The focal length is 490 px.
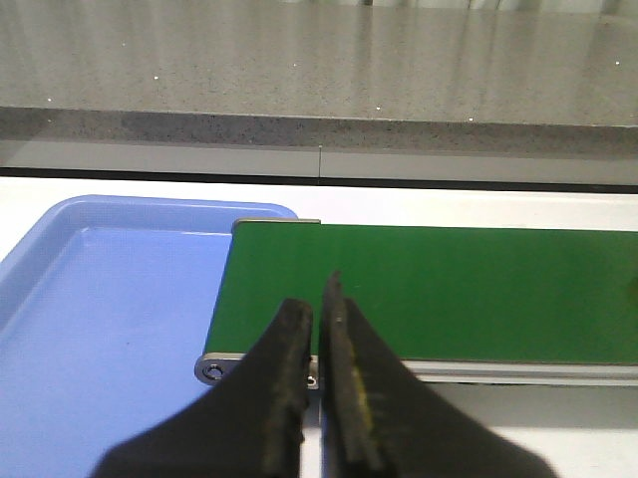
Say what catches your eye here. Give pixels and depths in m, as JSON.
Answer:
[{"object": "blue tray", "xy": [91, 300], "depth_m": 0.447}]

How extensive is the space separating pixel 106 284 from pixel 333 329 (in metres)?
0.421

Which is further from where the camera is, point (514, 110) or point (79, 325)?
point (514, 110)

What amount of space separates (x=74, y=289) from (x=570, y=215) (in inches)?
21.32

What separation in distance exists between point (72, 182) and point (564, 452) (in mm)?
589

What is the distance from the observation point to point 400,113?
59.0cm

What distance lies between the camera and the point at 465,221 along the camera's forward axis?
56.6cm

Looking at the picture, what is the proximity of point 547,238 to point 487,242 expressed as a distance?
5.4cm

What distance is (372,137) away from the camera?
1.936ft

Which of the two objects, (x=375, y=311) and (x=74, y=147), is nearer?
(x=375, y=311)

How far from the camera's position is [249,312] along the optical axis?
0.353 meters

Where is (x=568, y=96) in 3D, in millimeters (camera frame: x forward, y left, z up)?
(642, -324, 158)

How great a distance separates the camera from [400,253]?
412 mm

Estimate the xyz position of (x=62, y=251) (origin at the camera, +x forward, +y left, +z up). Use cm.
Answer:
(50.1, 26.2, -3.5)

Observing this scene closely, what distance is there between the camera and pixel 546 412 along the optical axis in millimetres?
370

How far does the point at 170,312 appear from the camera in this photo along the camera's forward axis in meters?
0.436

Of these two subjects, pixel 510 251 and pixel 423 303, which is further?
pixel 510 251

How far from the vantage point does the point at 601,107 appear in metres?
0.613
